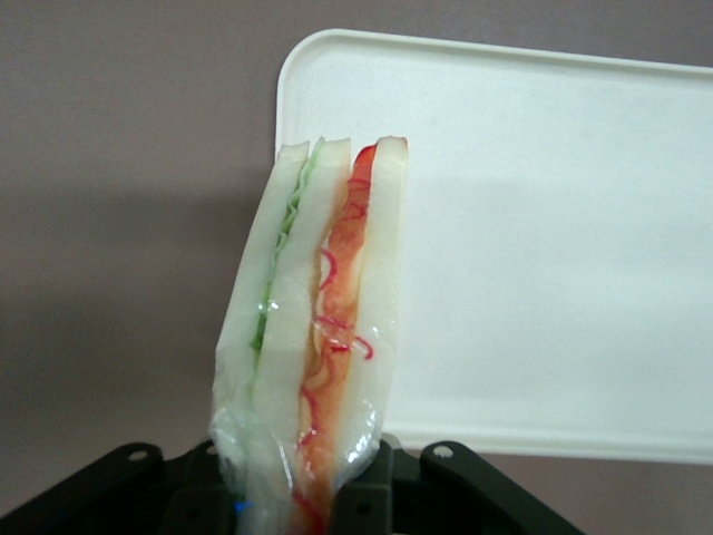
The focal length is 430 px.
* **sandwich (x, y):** [313, 324]
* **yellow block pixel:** Not found.
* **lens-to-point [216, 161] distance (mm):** 264
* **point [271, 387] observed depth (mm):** 107
